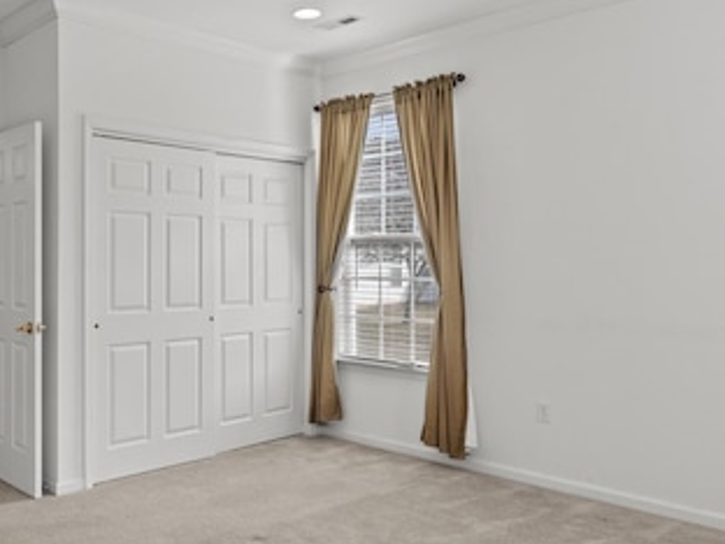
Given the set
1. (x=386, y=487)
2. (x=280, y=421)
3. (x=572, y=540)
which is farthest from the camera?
(x=280, y=421)

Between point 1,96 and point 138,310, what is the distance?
5.12 feet

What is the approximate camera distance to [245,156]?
509 cm

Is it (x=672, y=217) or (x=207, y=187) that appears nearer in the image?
(x=672, y=217)

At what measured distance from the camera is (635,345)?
420 centimetres

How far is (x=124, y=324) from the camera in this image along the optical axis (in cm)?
431

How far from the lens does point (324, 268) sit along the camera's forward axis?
216 inches

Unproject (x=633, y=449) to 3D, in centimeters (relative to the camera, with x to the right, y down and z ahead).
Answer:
(137, 93, 420)

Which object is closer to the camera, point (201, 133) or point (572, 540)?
point (572, 540)

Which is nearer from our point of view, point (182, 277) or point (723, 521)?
point (723, 521)

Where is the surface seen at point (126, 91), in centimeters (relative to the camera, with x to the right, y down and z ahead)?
(-139, -106, 431)

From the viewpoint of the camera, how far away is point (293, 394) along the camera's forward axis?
5.49m

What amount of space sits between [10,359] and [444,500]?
2.56 m

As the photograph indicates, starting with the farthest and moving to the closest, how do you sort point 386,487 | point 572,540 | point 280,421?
1. point 280,421
2. point 386,487
3. point 572,540

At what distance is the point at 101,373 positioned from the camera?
417 cm

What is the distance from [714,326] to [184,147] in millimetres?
3042

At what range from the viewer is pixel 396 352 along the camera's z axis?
17.1ft

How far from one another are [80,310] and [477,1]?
2.82 meters

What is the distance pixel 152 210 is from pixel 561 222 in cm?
235

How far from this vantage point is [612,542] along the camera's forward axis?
3676 millimetres

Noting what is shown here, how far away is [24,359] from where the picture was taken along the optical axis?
3.99m

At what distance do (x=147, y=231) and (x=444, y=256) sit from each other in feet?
5.95

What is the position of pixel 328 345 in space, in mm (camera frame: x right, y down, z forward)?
(-260, 527, 5454)
